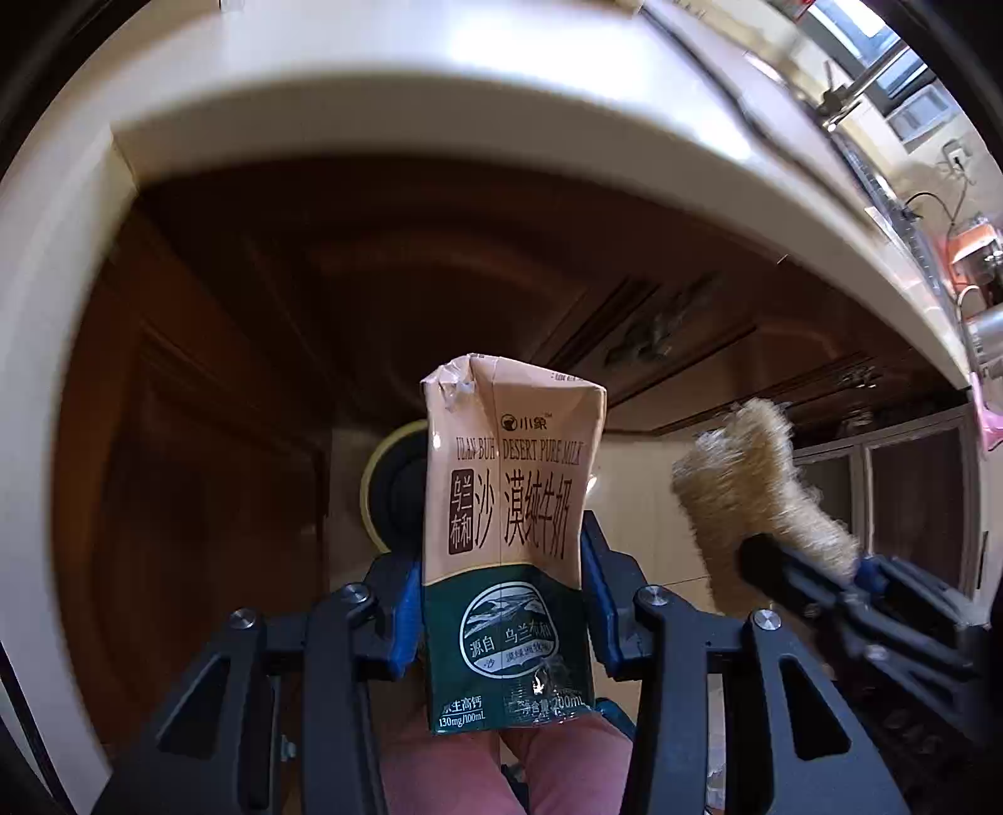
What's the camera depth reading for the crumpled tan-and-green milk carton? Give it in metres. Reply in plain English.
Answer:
That's 0.100 m.
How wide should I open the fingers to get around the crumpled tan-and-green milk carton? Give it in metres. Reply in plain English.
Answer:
It's about 0.041 m across.
